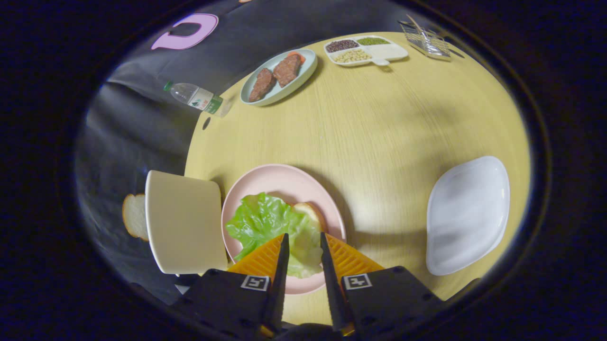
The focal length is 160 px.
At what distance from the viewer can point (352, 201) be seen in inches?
6.70

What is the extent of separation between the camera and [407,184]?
0.470 ft

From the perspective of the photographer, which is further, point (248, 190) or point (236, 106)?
point (236, 106)

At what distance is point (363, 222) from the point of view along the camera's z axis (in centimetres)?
15.8

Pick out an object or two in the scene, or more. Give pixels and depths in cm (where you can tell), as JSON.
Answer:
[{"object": "plastic bottle", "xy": [196, 97], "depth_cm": 28.2}, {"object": "round wooden table", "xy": [379, 128], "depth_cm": 17.1}, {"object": "leafy greens", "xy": [266, 223], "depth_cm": 17.7}, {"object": "pink plate", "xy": [284, 177], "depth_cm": 19.9}, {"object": "wire rack", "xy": [427, 40]}, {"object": "cream toaster", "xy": [184, 223], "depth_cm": 19.4}]

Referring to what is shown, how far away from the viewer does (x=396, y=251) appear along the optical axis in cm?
13.1

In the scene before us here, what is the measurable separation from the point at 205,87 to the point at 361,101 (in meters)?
0.73

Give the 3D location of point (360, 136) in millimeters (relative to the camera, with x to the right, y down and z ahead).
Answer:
(66, -58, 182)

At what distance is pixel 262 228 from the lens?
0.576 feet

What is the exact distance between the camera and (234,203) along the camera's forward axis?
0.24 metres

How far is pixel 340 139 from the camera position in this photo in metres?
0.19

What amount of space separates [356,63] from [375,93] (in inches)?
3.44

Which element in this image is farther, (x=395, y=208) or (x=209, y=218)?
(x=209, y=218)

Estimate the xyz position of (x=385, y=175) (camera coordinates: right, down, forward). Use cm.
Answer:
(8.6, -0.1, 15.8)

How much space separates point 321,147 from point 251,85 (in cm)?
31.6

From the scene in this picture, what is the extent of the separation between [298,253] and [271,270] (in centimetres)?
6.2

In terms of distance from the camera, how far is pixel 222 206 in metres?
0.29

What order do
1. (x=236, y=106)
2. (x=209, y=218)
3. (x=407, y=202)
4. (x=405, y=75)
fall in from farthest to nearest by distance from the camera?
1. (x=236, y=106)
2. (x=209, y=218)
3. (x=405, y=75)
4. (x=407, y=202)
